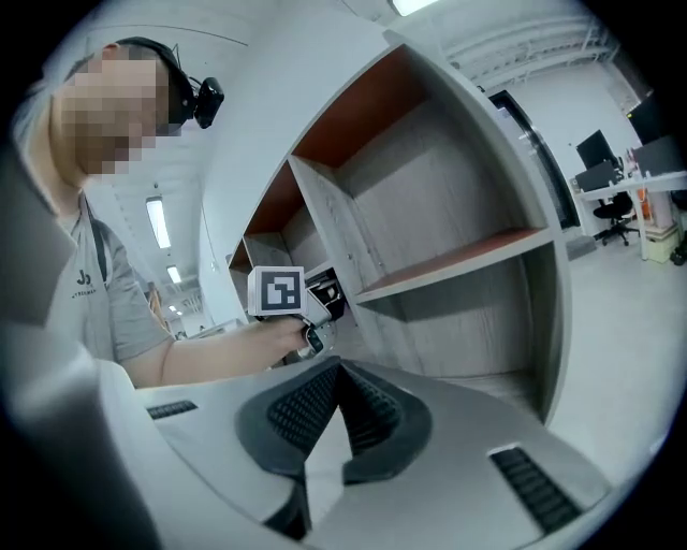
Relative to the camera, is the spot at [239, 350] farther off than the spot at [481, 345]? Write 1 for yes and 0 for no.
Answer:
0
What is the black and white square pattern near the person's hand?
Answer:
A fiducial marker.
Now determine: the spot at [345, 187] or the spot at [297, 200], which is farther from the camera?
Answer:
the spot at [297, 200]
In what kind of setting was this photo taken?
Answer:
The photo was taken in an indoor office-like room with white walls and ceiling lights.
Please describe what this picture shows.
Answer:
A fisheye view shows a gripper with dark ridged fingers in front of an empty wooden shelving unit, with a person wearing head-mounted equipment on the left and desks and a chair in the background on the right.
How far is the shelf seen at [451, 193] from me, looking through this camera?
Answer:
21.5 cm
